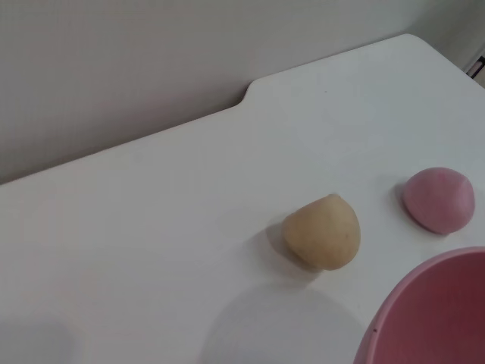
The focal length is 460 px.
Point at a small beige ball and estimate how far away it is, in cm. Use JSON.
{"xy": [322, 231], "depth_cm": 32.5}
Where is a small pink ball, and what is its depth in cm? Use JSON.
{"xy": [439, 199], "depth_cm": 41.8}
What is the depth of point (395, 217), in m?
0.433
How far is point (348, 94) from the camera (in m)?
0.549
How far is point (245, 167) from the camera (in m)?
0.407
